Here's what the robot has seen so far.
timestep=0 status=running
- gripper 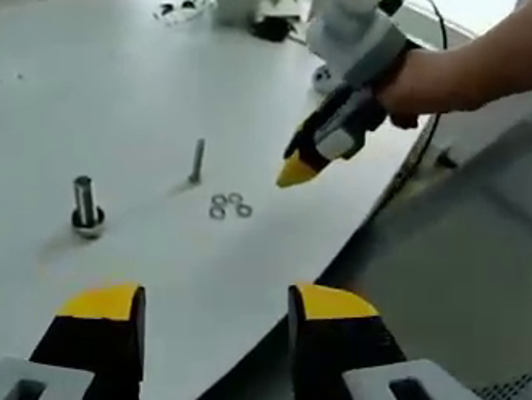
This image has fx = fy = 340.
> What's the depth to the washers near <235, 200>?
Its depth is about 41.8 cm.
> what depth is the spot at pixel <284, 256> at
Close to 37.6 cm.
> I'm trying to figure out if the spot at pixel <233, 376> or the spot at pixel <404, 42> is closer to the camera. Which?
Pretty sure it's the spot at pixel <404, 42>.
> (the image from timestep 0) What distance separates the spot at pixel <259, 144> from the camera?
The depth is 51.6 cm.
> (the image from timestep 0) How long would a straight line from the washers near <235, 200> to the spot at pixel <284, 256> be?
Somewhere around 9.5 cm.
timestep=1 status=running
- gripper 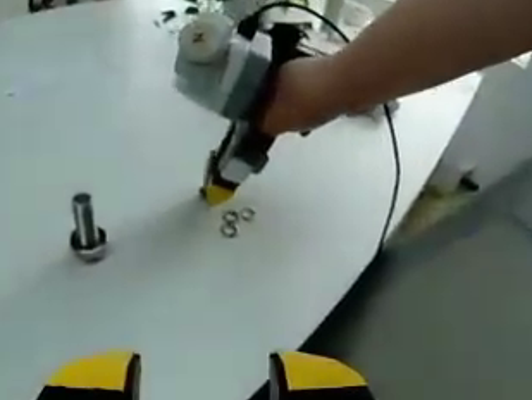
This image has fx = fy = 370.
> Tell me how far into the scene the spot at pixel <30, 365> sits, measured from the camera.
22.0 cm or so.
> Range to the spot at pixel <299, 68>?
26.0 cm.
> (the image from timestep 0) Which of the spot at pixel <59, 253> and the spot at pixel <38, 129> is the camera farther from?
The more distant is the spot at pixel <38, 129>.
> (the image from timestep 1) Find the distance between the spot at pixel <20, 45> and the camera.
66.6 cm, roughly.
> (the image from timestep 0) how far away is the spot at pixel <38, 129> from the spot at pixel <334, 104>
About 40.2 cm apart.
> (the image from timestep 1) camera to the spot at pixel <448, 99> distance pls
101.4 cm from the camera.
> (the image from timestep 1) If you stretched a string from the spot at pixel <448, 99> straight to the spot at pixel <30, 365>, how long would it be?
Best guess: 118.3 cm.
